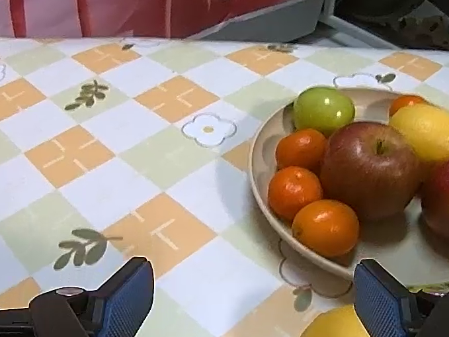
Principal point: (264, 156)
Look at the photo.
Prompt: Express the location of the tangerine relative to the camera as a 3D vector in centimetres, with the axes being x right, y down, z forward.
Response: (4.4, 4.5, 28.6)

Prompt: Determine the vector, in centimetres, from the camera's origin to the lemon, with components along x right, y down, z forward.
Response: (12.5, -1.2, 32.5)

